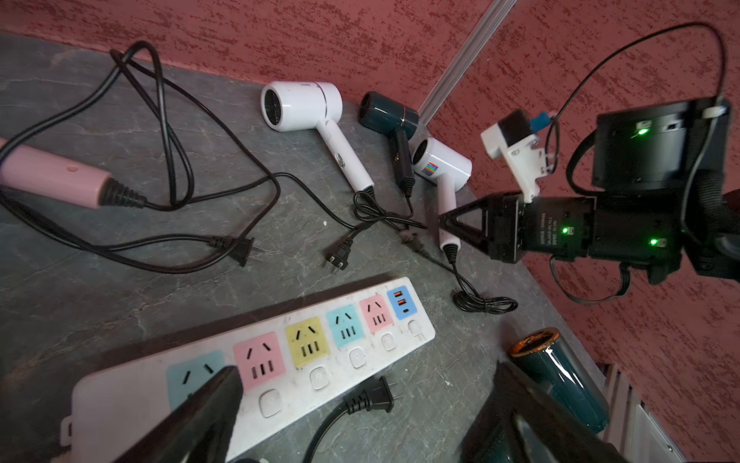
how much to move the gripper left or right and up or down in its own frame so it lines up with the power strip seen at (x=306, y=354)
left 0.053 m; down 0.107 m
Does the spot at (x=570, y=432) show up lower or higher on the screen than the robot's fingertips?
lower
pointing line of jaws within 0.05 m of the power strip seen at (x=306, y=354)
no
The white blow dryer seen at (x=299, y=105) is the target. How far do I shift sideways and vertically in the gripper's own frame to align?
left 0.101 m; up 0.068 m
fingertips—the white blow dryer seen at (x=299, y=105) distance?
approximately 0.380 m
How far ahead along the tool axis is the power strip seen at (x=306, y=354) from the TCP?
approximately 0.096 m
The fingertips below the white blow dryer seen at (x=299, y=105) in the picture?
yes
